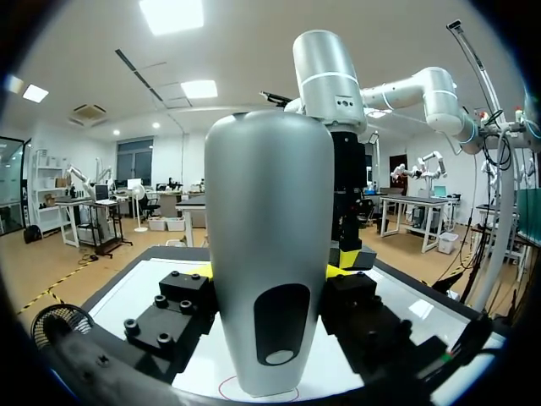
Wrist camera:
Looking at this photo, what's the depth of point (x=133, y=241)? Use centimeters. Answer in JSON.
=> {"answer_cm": 232.0}
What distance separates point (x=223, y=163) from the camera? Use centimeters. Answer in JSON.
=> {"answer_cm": 6.6}
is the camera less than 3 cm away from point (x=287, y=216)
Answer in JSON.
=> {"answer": false}
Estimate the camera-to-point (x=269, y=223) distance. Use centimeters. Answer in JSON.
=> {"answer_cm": 6.4}
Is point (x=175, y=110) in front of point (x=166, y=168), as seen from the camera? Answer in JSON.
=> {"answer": true}
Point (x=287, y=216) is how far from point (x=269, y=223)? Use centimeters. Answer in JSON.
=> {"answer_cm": 0.7}
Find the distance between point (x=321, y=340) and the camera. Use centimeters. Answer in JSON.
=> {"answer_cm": 16.8}
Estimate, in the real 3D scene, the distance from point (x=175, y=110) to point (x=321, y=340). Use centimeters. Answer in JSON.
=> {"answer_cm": 412.5}
